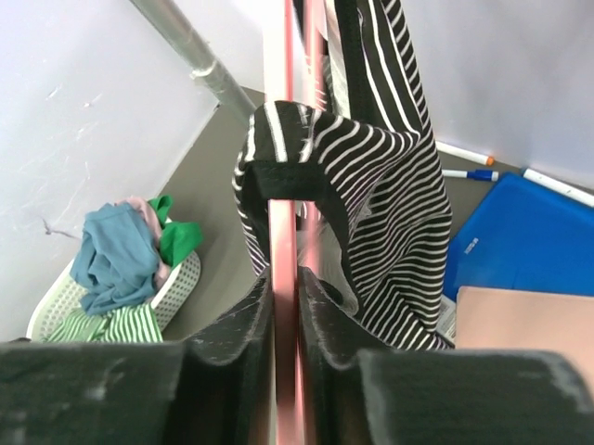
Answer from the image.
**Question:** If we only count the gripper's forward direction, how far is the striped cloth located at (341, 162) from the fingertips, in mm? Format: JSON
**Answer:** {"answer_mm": 18}

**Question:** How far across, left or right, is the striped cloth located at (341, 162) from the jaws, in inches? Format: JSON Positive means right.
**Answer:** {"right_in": 0.8}

